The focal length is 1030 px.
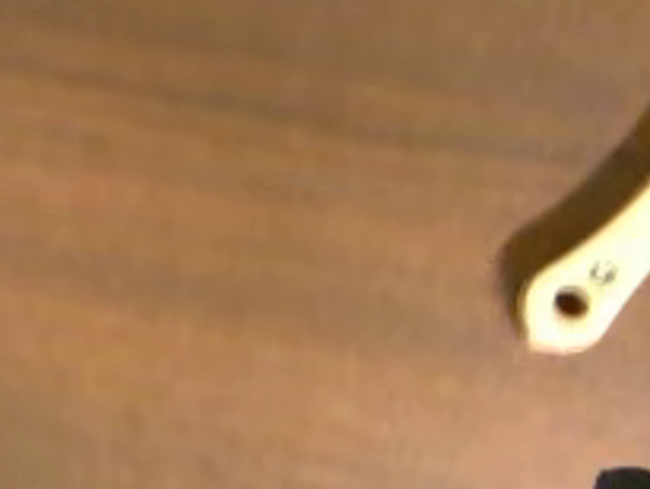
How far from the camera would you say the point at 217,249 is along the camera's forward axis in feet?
1.189

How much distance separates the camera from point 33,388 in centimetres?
35.9

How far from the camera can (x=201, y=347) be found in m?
0.361

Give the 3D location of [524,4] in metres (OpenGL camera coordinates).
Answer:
(0.065, 0.082, -0.368)

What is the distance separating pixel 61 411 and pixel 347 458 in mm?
98

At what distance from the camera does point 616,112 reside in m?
0.366

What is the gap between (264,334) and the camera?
1.185 feet

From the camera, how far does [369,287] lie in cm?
36.2

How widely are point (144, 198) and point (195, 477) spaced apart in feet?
0.318

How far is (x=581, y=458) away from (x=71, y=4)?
0.753ft

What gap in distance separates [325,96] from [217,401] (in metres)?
0.111

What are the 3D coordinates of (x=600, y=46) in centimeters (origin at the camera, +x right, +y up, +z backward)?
(8.8, 6.7, -36.7)

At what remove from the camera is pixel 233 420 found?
1.179 feet

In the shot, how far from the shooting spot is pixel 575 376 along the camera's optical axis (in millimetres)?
361

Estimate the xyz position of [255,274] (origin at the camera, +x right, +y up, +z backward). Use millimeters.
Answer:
(-25, -10, -362)

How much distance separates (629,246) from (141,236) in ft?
0.509

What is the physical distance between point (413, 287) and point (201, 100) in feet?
0.316

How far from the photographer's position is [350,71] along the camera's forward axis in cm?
36.6
